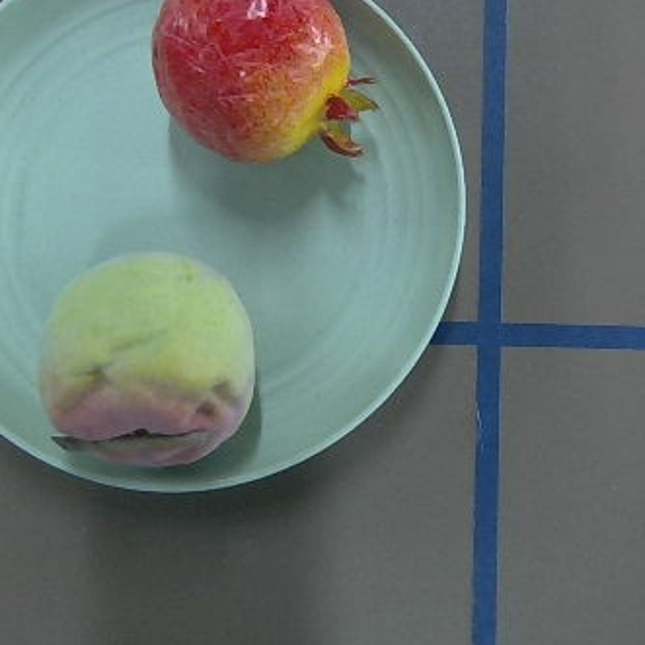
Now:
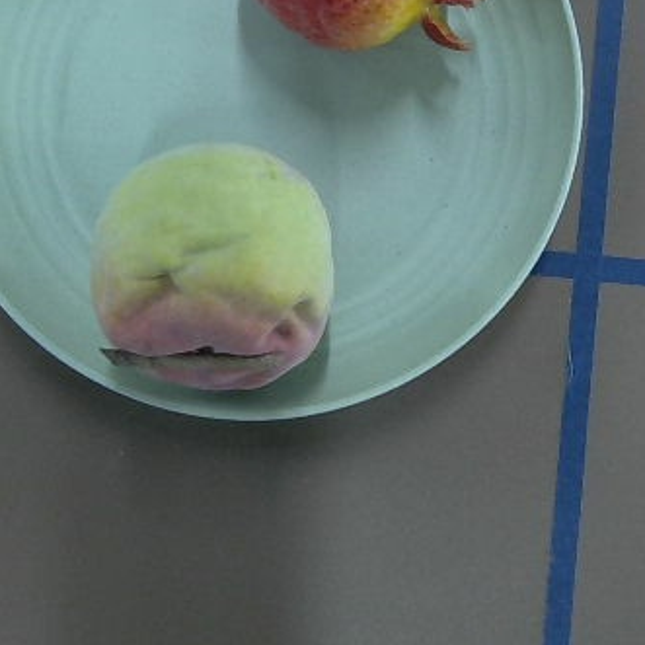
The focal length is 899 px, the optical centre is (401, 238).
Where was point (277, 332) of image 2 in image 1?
[200, 412]
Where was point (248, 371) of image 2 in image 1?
[181, 447]
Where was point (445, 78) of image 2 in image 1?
[351, 178]
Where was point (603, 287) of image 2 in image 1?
[504, 350]
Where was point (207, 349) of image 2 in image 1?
[142, 431]
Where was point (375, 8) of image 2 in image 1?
[273, 130]
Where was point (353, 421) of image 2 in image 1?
[289, 486]
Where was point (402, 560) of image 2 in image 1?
[339, 609]
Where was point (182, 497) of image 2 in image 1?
[139, 565]
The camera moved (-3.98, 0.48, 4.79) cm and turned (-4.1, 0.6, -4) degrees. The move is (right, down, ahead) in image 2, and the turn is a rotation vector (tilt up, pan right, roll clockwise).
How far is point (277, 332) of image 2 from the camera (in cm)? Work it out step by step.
Match in image 1: (200, 412)
Lens distortion: small
Corrected for the turn = (200, 412) rotated by (4.1, -0.6, 4) degrees = (183, 332)
Shift in x = 183 - 277 = -94 px
Pixels from centre = 183 - 401 = -218 px
Depth = (focal length * move right - pixels from centre * move ahead) / shift = (899 * (-3.98) - (-218) * 4.79) / (-94) = (-3578.02 - (-1044.22)) / (-94) = -2533.8 / (-94) = 27.0 cm
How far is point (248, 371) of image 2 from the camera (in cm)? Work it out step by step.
Match in image 1: (181, 447)
Lens distortion: small
Corrected for the turn = (181, 447) rotated by (4.1, -0.6, 4) degrees = (162, 365)
Shift in x = 162 - 248 = -86 px
Pixels from centre = 162 - 401 = -239 px
Depth = (focal length * move right - pixels from centre * move ahead) / shift = (899 * (-3.98) - (-239) * 4.79) / (-86) = (-3578.02 - (-1144.81)) / (-86) = -2433.21 / (-86) = 28.3 cm
